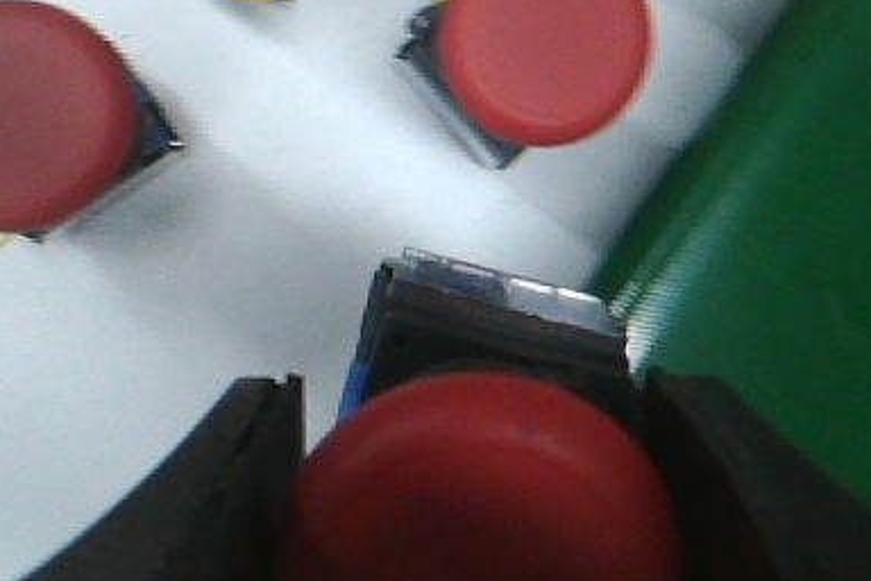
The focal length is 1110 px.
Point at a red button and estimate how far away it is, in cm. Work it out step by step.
Location: (10, 110)
Endpoints: (13, 1), (13, 230)
Size in pixels = 230 - 1 = 229 px
True size ≈ 3.7 cm
Depth = focal length × true size / size in pixels = 1110 × 3.7 / 229 = 17.9 cm
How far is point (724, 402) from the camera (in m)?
0.113
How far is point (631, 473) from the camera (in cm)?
10.1
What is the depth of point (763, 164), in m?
0.206
